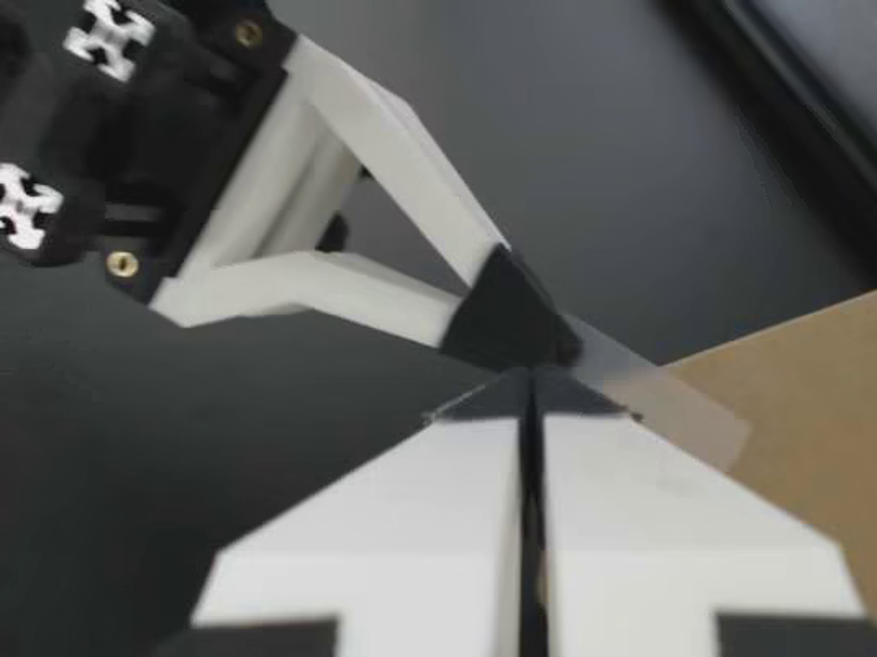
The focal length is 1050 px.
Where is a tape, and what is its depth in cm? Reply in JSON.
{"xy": [664, 395], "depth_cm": 23.3}
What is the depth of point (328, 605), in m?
0.064
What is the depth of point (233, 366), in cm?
37.9
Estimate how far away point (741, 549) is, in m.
0.067
